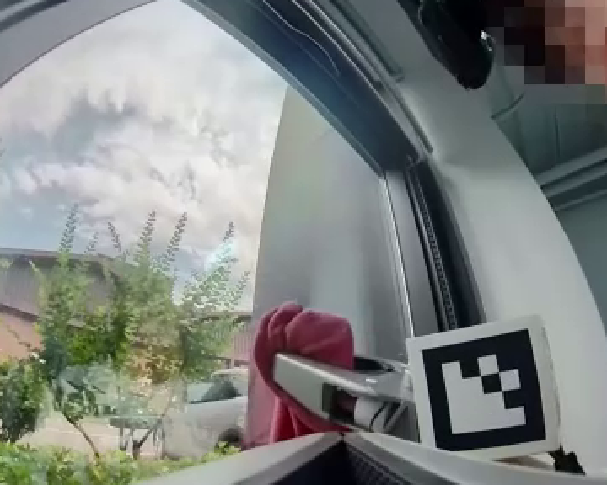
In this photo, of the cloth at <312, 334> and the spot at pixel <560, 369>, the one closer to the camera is the cloth at <312, 334>.
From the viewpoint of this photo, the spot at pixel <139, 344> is 6 feet away.
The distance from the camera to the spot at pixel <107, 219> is 6 feet.
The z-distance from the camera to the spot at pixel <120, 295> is 6 feet.
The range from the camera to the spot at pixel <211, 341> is 7 feet.
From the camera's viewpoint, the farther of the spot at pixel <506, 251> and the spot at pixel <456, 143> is the spot at pixel <456, 143>.
